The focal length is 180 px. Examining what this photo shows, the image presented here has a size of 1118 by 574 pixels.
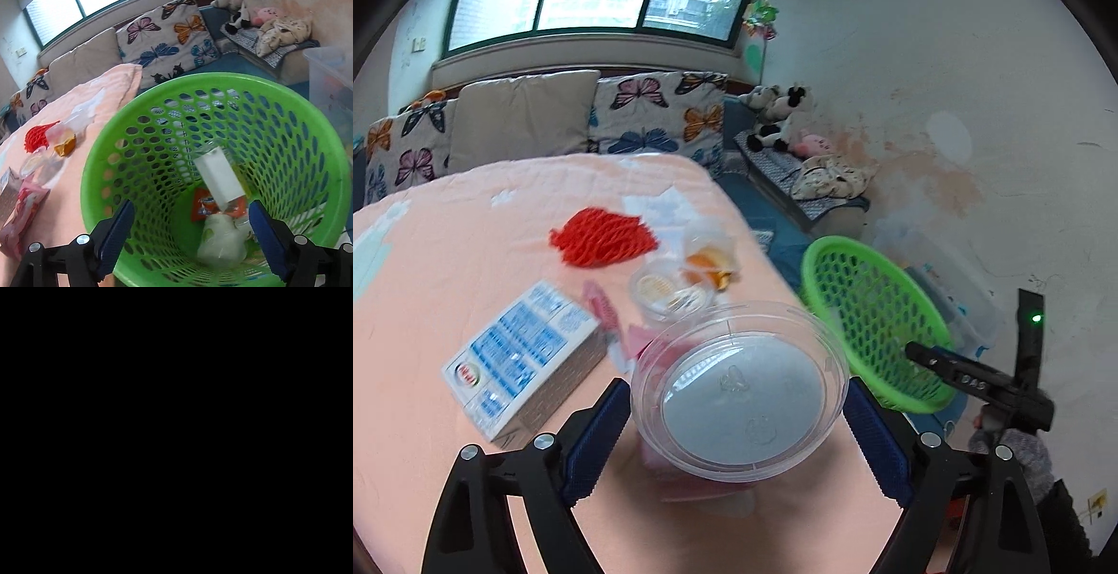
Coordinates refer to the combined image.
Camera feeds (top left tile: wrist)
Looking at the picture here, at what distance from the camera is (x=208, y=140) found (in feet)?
1.047

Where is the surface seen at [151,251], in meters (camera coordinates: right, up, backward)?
(-0.030, -0.116, -0.173)

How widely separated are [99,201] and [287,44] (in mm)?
825

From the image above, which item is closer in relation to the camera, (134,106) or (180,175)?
(134,106)

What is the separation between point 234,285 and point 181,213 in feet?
0.849

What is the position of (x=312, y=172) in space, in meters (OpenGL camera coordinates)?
(0.153, -0.031, -0.165)

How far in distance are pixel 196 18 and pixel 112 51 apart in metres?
0.560

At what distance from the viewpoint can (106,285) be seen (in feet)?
0.369

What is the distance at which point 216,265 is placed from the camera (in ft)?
0.784

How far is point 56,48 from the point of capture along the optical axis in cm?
154.4

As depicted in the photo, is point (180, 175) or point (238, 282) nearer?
point (238, 282)

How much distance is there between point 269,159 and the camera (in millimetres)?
270

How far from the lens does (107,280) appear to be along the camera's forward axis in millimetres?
117

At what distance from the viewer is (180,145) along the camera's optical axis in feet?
1.018

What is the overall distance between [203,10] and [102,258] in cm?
133.1

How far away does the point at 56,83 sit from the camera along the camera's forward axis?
3.526 ft

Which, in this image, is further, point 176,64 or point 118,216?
point 176,64
